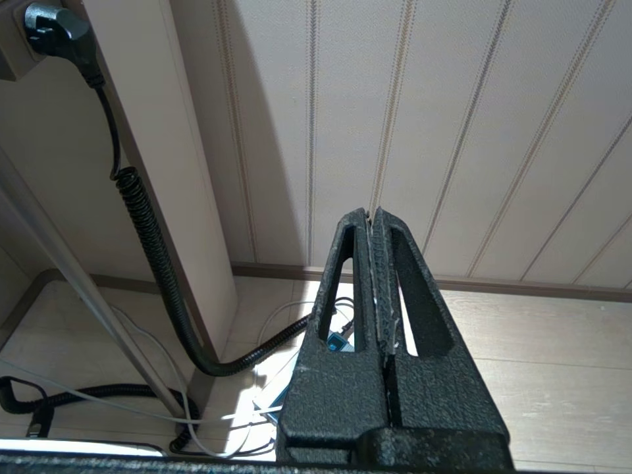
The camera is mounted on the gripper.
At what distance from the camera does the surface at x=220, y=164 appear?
The surface at x=220, y=164 appears at a camera distance of 69.6 centimetres.
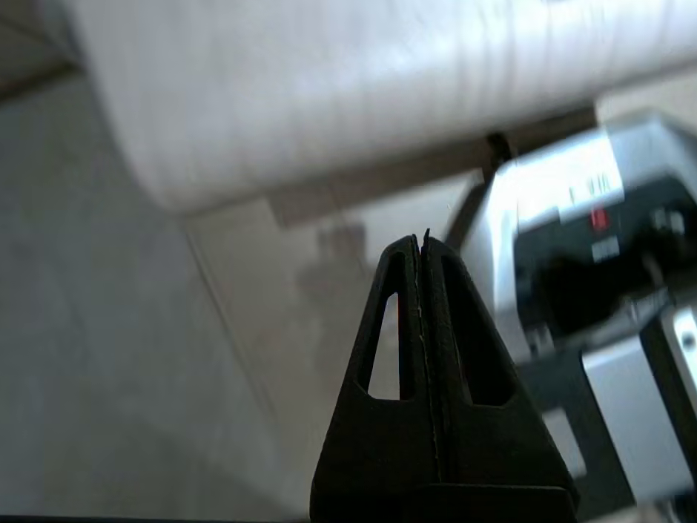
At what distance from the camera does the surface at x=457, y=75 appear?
The surface at x=457, y=75 appears at a camera distance of 22.6 centimetres.
